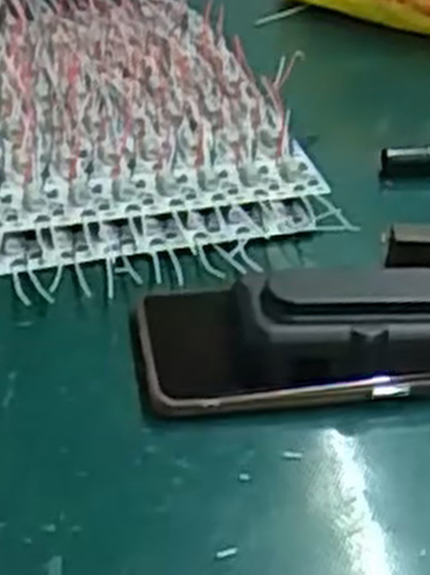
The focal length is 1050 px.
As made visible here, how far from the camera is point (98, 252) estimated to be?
0.516 meters

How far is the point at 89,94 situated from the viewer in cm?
59.9

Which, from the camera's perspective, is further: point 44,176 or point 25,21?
point 25,21

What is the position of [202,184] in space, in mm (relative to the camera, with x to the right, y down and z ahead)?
(-7, -53, 546)

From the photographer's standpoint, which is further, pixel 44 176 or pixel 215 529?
pixel 44 176

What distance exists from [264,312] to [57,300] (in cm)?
10.4

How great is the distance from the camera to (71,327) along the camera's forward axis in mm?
474

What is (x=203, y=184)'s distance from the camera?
1.790 feet

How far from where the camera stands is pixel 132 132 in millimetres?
571

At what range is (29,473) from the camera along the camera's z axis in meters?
0.405

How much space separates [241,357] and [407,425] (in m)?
0.076

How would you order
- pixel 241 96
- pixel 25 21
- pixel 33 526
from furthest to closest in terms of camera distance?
1. pixel 25 21
2. pixel 241 96
3. pixel 33 526

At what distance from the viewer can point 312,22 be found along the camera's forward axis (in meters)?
0.749

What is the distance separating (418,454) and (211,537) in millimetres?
97

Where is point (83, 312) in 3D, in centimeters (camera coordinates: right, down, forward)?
(-5.9, 1.1, 48.0)

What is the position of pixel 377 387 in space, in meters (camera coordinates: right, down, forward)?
(0.069, 0.042, 0.441)

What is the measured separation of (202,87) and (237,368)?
237mm

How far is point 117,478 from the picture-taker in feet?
1.324

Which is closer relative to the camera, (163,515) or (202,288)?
(163,515)

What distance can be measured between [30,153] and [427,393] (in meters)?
0.245

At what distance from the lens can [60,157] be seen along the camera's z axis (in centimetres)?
55.3

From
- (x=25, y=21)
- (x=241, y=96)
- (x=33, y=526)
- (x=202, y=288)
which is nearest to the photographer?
(x=33, y=526)

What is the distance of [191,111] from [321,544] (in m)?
0.292
